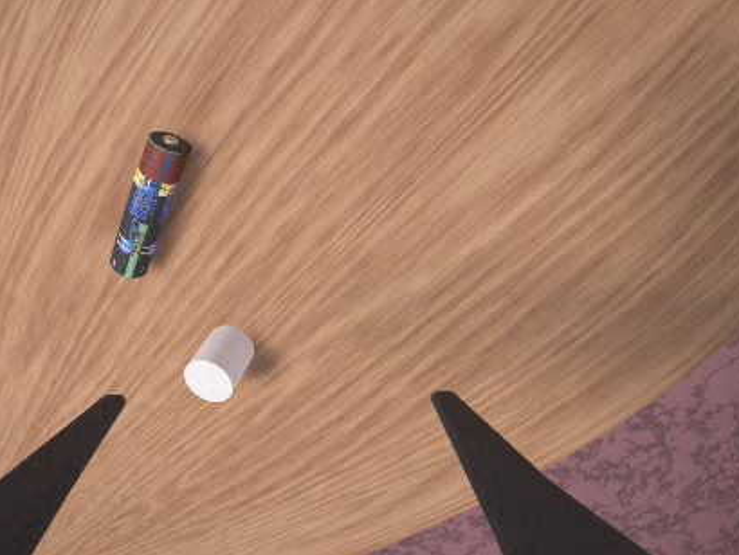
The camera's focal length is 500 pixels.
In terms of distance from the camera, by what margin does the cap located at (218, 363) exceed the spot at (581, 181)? 0.029 meters
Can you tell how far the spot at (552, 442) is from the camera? 0.233 meters
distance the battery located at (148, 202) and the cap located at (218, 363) 0.073 meters
